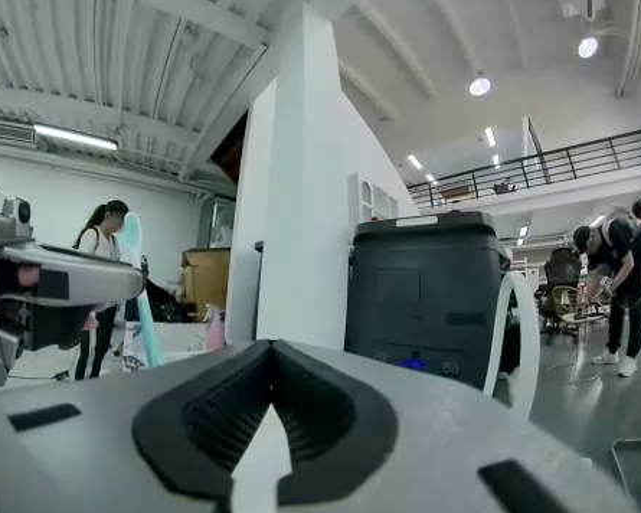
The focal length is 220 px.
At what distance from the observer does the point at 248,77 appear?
53.07 inches

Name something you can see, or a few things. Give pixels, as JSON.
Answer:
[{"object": "toothbrush", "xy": [150, 336]}]

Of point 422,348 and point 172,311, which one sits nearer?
point 422,348

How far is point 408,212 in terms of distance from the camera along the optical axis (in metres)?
3.561

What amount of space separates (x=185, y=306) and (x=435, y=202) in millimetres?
6198

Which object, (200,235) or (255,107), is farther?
(200,235)

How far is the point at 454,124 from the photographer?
491.1 centimetres

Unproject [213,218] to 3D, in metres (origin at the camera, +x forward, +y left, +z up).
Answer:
(2.189, 1.172, 0.417)

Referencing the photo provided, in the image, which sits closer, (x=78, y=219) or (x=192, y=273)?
(x=192, y=273)

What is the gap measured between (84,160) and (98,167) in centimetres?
36.3

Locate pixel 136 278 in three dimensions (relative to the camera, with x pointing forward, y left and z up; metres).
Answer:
(0.125, 0.133, -0.020)

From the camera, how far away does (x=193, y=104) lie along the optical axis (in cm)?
178.9

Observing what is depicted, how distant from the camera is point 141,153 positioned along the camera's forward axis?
2.415 meters

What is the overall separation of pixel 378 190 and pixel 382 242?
76.25 inches

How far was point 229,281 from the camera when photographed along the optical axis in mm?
1490

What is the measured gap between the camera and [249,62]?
1.221 m

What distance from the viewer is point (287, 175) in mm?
729

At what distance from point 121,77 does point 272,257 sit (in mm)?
2423
